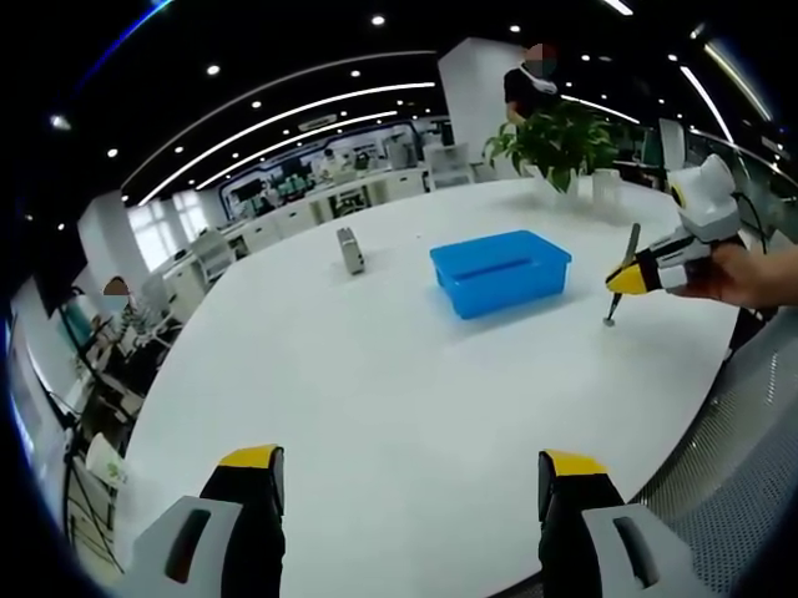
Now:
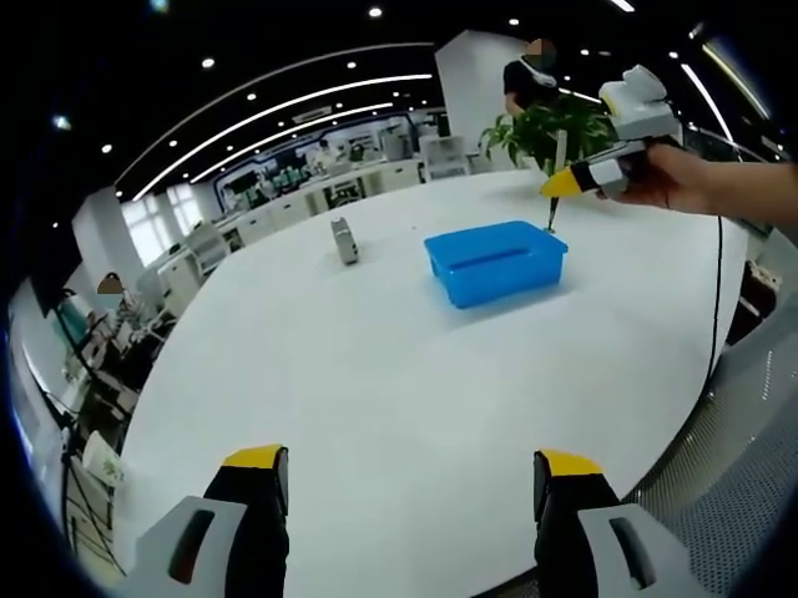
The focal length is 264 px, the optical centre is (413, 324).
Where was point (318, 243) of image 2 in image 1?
[324, 252]
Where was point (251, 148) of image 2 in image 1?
[256, 156]
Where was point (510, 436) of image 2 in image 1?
[514, 444]
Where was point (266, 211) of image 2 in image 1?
[271, 219]
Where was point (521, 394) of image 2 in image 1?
[525, 403]
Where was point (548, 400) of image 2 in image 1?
[551, 409]
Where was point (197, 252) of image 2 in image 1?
[203, 258]
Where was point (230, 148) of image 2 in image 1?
[235, 156]
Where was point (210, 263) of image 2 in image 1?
[215, 270]
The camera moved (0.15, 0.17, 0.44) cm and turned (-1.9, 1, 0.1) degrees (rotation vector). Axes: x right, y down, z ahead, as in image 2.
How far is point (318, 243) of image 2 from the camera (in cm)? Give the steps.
Same point in image 1: (324, 252)
Lens distortion: small
Without the rotation = (324, 252) rotated by (1.9, -1, -0.1) degrees = (318, 242)
Shift in y = 242 - 243 = -1 px, too small to triangulate
Estimated depth ≈ 63.7 cm
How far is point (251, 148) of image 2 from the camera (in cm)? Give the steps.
Same point in image 1: (256, 156)
Lens distortion: too large to triangulate
Estimated depth ≈ 382.0 cm
